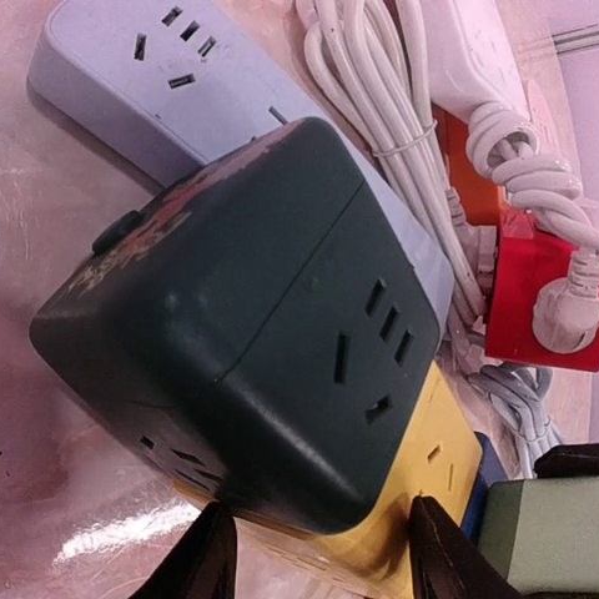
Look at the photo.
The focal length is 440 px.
Q: Am I, at my fingertips, closer than 3.7 centimetres to the yellow block at (365, 560)?
A: Yes
Q: Right or left: which way to slide the gripper toward the blue block at (492, 473)?
A: Right
